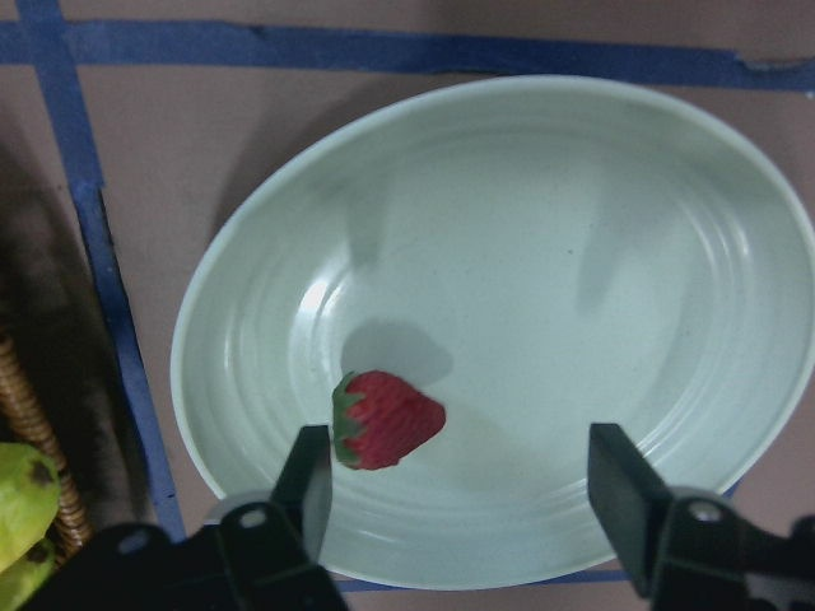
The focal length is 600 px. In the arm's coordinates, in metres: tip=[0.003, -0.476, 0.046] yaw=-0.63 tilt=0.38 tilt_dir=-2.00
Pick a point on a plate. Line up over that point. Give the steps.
Plate: pixel (567, 253)
Spot straight below the gripper: (443, 348)
Error right in the image ≈ 0.038 m
Error up in the image ≈ 0.033 m
Image right, in the arm's axes = (cos(yaw), sin(yaw)) = (cos(-0.63), sin(-0.63)) = (0.808, -0.589)
Image up, in the arm's axes = (-sin(yaw), cos(yaw)) = (0.589, 0.808)
Move = error right · image right + error up · image up = 0.038 · (0.808, -0.589) + 0.033 · (0.589, 0.808) = (0.050, 0.004) m
Goal = tip + move = (0.003, -0.476) + (0.050, 0.004) = (0.053, -0.472) m
Length of the move = √(0.050² + 0.004²) = 0.050 m
Already lined up (within 0.02 m)? 0.050 ≥ 0.02, so no
